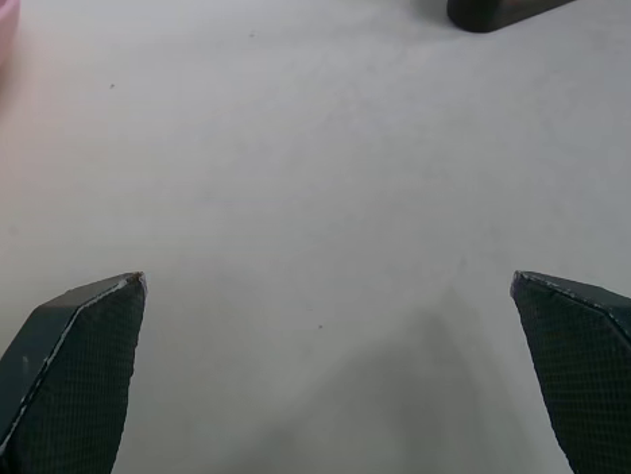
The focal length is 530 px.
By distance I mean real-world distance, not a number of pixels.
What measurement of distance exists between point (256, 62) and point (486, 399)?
0.428 feet

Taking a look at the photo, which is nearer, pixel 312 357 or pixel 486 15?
pixel 312 357

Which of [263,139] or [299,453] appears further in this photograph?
[263,139]

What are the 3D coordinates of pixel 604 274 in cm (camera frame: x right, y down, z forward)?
(6.6, 0.9, 12.6)

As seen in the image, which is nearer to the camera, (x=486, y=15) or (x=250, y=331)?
(x=250, y=331)

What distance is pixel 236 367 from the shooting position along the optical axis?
0.11 meters

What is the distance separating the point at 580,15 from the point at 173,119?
148mm

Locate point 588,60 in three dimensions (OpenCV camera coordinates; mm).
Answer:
(89, -58, 180)

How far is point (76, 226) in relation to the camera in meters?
0.14

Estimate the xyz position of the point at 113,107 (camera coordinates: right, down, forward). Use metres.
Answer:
(-0.064, -0.041, 0.167)

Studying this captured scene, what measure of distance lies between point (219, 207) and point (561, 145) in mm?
98

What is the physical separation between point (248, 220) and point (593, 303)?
82mm

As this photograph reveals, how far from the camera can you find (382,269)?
12.7 cm

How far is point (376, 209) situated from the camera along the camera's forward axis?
14.0 cm

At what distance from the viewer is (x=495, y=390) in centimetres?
10.6

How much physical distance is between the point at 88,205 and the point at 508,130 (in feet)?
0.40

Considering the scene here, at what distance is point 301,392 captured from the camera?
0.350ft

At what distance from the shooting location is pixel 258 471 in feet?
0.31

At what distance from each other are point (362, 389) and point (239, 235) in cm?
5.0

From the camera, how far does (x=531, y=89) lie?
0.17 m

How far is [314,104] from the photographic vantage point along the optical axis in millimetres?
168
